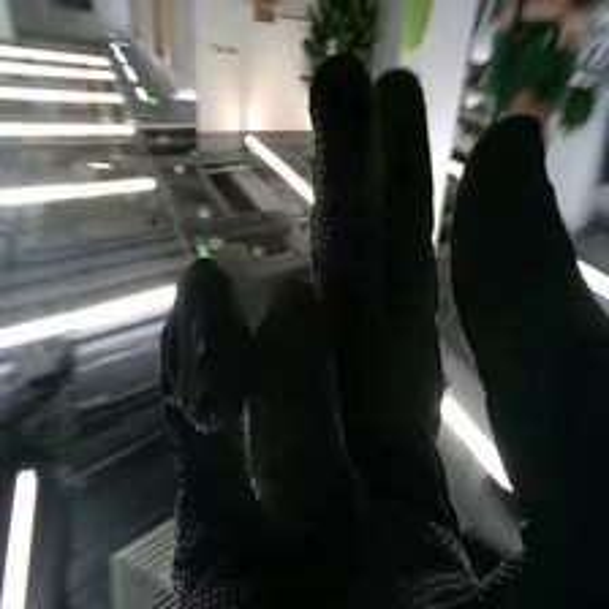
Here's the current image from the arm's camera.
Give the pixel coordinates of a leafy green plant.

(343, 28)

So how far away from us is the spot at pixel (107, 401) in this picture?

~2.65 meters

